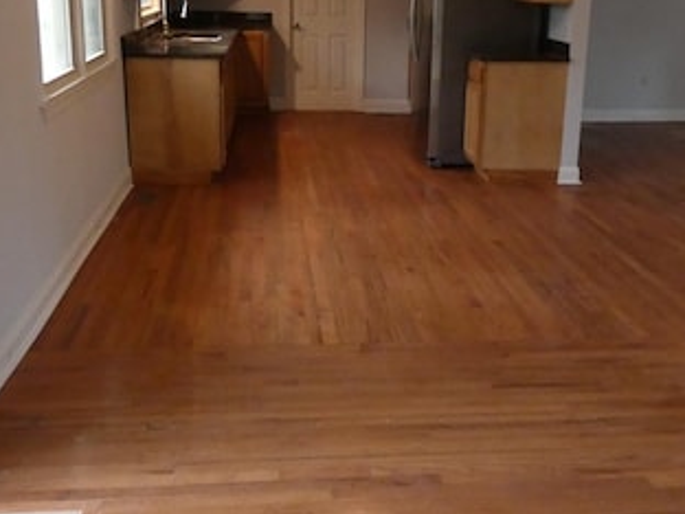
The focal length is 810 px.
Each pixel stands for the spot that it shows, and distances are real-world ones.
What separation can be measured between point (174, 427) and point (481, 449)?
0.96 m

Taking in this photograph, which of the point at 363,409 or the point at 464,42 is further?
the point at 464,42

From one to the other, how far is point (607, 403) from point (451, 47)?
3.59 m

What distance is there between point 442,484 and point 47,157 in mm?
2201

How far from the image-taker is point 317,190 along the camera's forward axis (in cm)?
536

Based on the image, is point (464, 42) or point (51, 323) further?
point (464, 42)

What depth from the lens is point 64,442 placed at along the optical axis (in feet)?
8.24

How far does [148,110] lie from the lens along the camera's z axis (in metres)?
5.21

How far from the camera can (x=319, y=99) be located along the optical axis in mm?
8464

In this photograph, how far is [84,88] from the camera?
161 inches

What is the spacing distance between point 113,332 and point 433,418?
1350 millimetres

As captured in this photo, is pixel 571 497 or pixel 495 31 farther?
pixel 495 31

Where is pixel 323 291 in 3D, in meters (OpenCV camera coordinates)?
(-0.08, 0.15, 3.67)

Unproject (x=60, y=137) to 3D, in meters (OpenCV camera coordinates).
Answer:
(-1.28, -0.55, 3.69)

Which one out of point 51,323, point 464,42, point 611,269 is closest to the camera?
point 51,323

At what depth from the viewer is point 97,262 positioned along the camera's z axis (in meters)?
3.98

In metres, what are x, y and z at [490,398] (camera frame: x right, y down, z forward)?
(0.51, 0.48, 2.78)

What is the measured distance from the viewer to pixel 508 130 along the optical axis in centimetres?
551

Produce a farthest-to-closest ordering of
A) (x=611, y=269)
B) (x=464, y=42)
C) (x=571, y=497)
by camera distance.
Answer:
(x=464, y=42), (x=611, y=269), (x=571, y=497)

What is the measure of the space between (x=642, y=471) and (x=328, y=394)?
102cm

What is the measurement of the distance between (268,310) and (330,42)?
5.44 m

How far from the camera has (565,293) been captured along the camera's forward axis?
12.1 ft

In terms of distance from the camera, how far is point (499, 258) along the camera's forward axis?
4142 millimetres
